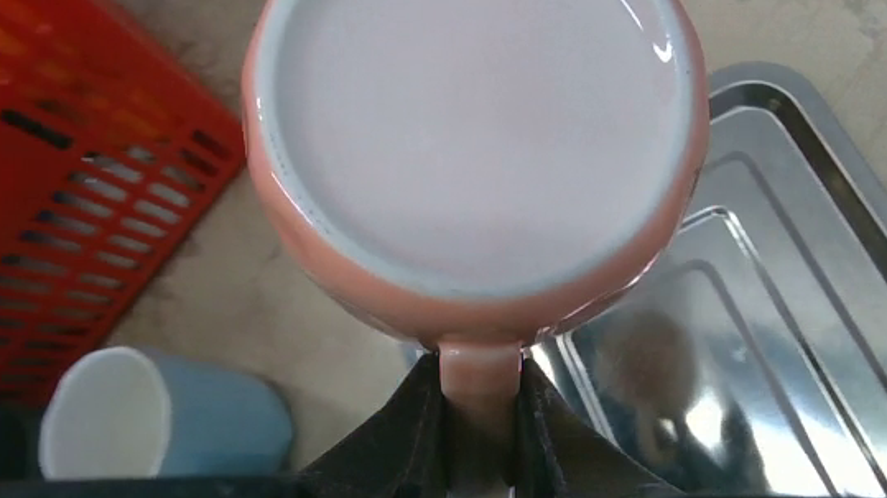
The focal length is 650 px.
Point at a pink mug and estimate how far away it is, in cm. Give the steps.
Location: (471, 110)
Endpoints: (316, 280), (697, 39)
Size in the image = sqrt((697 - 316)^2 + (280 - 39)^2) = 451 px
Actual size ≈ 7.3 cm
Depth = focal length * actual size / size in the image = 650 * 7.3 / 451 = 10.5 cm
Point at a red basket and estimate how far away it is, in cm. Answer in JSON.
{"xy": [48, 170], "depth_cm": 34.7}
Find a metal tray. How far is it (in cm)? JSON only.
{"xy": [823, 316], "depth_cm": 31.2}
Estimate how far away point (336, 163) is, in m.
0.100
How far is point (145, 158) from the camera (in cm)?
39.6
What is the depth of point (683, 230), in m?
0.344
